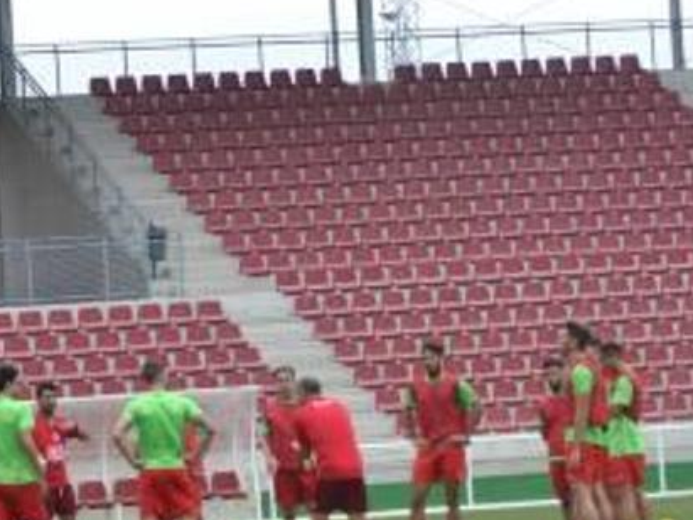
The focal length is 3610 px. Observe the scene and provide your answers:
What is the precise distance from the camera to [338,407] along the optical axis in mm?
28014

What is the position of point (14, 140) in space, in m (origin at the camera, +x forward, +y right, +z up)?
(56.45, -5.21, 1.86)

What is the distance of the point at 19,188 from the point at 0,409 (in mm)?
29176

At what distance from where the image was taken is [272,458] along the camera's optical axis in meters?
32.4

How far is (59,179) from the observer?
180ft

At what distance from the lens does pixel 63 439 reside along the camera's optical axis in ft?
104

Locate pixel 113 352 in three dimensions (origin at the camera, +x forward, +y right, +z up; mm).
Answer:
(50264, -3246, -1282)

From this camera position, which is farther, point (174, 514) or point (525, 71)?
point (525, 71)

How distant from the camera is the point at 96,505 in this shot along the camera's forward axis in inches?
1723

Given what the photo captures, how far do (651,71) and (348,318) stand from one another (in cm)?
1049

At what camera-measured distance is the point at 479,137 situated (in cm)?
5776

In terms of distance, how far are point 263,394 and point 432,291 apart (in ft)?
20.5

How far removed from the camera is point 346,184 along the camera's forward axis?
5625 cm

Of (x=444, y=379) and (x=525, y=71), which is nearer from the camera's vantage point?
(x=444, y=379)

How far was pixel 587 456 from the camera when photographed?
29.4 m

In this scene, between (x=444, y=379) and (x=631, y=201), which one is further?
(x=631, y=201)

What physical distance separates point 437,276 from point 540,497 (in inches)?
312

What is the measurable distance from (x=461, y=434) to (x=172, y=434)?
173 inches

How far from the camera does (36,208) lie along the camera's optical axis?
56.3m

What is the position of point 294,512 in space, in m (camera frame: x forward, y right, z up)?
(31.69, -0.46, -2.21)

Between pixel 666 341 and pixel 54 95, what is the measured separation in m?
10.8
